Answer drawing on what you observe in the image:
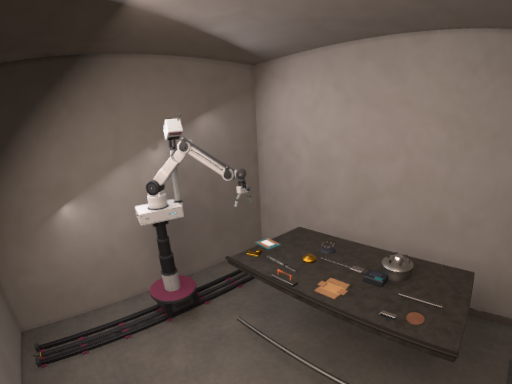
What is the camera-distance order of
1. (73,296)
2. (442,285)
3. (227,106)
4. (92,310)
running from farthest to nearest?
(227,106), (92,310), (73,296), (442,285)

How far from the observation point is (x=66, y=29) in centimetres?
128.7

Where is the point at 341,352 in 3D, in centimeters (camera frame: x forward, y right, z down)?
(172.7, 68.0, 127.7)

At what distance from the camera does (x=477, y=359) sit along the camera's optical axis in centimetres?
123.1

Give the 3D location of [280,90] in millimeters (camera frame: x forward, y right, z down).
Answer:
(3043, 302, -1252)

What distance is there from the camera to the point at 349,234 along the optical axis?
8.947ft

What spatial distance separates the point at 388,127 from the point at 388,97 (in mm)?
285

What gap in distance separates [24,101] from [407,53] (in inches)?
136.28

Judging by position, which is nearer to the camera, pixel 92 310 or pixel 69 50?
pixel 69 50

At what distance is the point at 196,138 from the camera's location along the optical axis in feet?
9.488

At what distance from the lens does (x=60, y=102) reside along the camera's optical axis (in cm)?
181.8

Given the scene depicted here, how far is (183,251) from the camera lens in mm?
2972

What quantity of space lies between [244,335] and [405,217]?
1.838 metres

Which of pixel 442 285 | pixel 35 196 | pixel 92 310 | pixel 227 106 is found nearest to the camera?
pixel 442 285

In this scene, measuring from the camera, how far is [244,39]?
223.2 centimetres

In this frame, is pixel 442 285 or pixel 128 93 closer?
pixel 442 285

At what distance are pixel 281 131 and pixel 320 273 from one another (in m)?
2.042

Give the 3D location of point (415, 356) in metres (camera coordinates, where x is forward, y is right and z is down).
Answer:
(1.503, 1.261, 1.301)

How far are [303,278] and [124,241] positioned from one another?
1904 mm

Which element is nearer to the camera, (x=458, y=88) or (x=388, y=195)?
(x=458, y=88)

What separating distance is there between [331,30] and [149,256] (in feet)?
9.675

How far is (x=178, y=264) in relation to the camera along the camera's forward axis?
294.4 centimetres

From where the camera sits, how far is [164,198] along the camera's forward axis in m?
2.104
